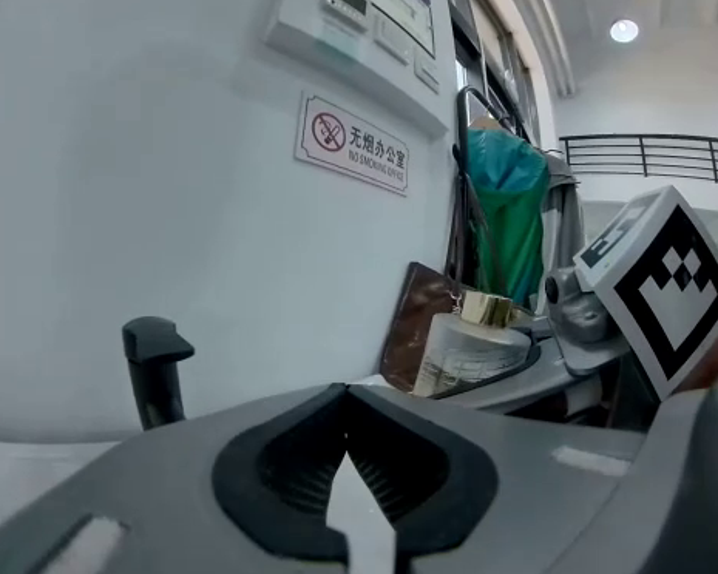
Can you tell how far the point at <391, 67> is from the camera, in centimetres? 31.3 centimetres.
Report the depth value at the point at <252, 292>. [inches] 10.9 inches.
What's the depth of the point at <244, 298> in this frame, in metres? 0.270 metres.
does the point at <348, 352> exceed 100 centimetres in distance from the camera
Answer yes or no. No.
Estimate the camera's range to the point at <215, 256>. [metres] 0.239 metres.
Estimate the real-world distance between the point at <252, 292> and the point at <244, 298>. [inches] 0.5 inches.
